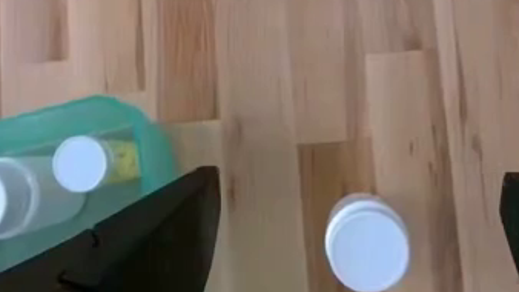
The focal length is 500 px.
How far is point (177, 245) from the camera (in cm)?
8.3
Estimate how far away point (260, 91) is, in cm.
30.0
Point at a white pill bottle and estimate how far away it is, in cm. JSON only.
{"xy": [367, 245], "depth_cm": 22.1}
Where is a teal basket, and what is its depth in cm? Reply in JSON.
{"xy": [13, 145], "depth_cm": 24.1}
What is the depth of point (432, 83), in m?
0.297
